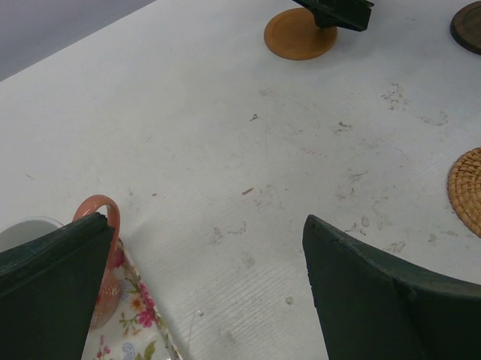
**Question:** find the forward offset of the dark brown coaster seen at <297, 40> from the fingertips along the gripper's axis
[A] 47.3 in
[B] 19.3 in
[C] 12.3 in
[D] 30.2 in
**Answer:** [C] 12.3 in

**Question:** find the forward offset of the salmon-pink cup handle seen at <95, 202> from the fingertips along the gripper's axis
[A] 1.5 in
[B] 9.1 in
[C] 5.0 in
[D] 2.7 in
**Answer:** [D] 2.7 in

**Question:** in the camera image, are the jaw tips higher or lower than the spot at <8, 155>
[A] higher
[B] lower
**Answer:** [B] lower

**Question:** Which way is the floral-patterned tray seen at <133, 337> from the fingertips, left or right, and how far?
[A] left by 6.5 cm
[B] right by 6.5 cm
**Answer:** [A] left by 6.5 cm

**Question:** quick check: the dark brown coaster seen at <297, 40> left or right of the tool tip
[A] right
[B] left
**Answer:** [A] right

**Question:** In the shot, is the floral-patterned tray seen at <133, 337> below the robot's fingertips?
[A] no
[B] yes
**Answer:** [B] yes

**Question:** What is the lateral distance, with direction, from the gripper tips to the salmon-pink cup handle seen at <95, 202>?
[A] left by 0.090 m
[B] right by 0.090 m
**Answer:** [A] left by 0.090 m

